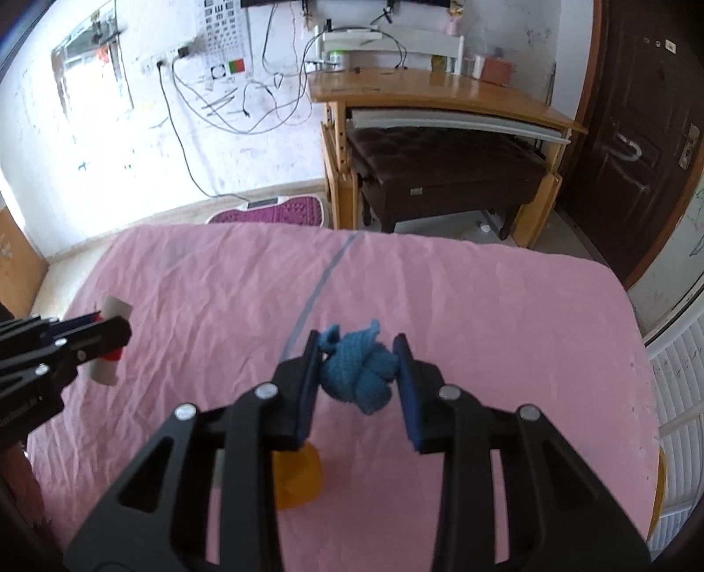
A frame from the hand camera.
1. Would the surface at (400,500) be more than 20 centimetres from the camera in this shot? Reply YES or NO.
NO.
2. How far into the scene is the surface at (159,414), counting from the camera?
11.7 centimetres.
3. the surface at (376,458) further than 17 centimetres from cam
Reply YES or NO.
NO.
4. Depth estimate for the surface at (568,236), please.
134.5 centimetres.
